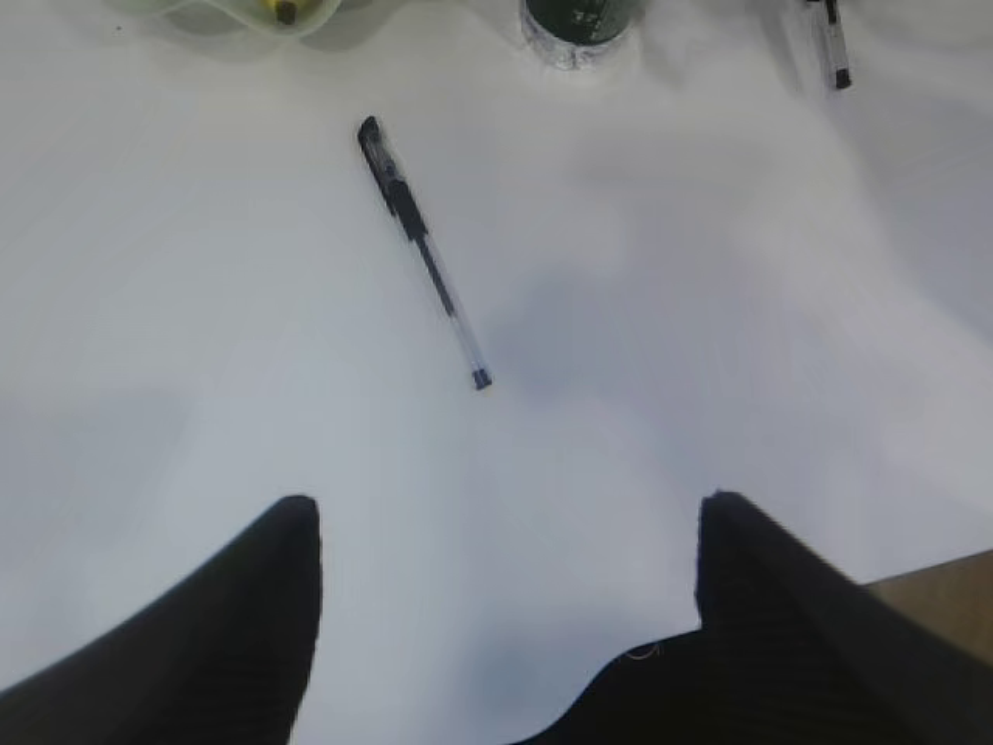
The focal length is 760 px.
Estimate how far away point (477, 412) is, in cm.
37.1
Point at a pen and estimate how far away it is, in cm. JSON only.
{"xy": [391, 182], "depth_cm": 38.5}
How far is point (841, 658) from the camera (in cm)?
7.5
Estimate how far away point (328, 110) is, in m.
0.40
